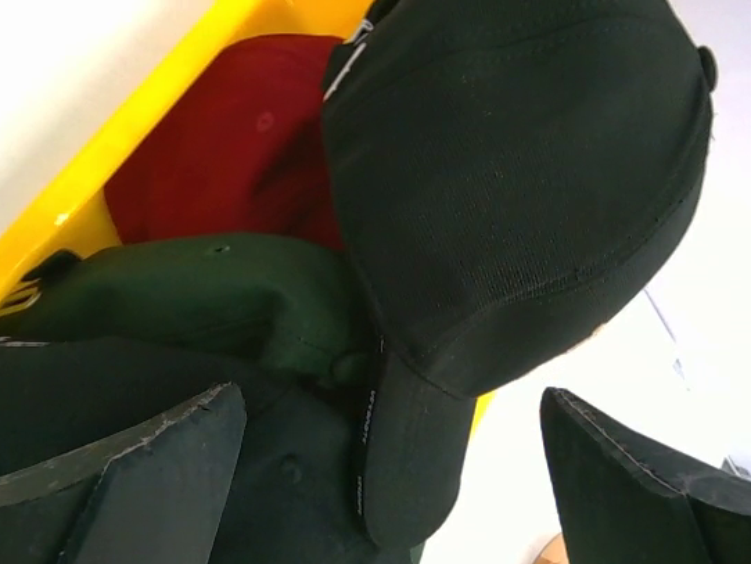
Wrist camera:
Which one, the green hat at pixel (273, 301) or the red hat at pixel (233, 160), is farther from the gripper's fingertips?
the red hat
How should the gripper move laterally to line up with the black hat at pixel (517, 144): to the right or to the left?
right
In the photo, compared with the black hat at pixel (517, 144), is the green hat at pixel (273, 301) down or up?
down
